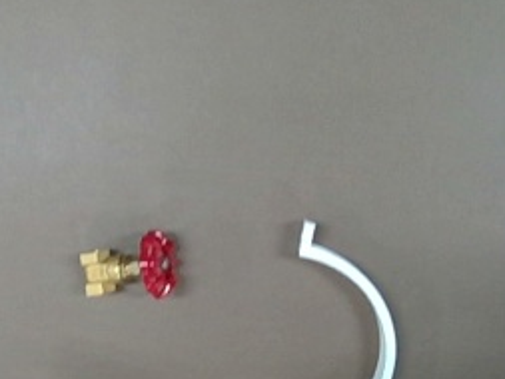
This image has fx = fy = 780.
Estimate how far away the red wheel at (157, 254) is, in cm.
59.4
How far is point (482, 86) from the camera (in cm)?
56.9
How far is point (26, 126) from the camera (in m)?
0.614
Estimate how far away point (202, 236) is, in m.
0.611
